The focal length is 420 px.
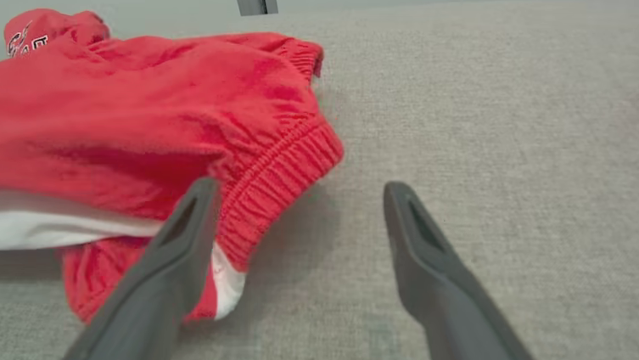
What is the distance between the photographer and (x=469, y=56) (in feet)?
0.857

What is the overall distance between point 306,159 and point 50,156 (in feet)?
0.302

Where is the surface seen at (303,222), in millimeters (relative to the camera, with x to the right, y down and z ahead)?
(-7, 17, 171)

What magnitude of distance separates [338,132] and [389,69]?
0.070 metres

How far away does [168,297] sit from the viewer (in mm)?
75

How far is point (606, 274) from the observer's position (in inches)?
5.71

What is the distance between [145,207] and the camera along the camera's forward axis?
14.5cm

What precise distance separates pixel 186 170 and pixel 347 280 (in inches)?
2.73

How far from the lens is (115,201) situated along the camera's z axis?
0.471 ft

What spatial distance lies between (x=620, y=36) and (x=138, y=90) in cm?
29.5

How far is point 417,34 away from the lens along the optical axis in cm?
29.6

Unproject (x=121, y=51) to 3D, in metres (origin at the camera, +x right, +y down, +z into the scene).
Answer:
(-0.122, -0.080, 0.249)

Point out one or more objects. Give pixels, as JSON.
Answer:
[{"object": "garment", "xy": [103, 114]}]

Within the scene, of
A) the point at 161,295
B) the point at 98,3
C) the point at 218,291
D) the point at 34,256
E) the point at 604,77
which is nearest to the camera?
the point at 161,295

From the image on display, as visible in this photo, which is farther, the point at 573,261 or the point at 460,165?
the point at 460,165

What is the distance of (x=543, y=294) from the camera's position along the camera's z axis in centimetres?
14.2

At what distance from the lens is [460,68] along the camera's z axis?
25.0cm
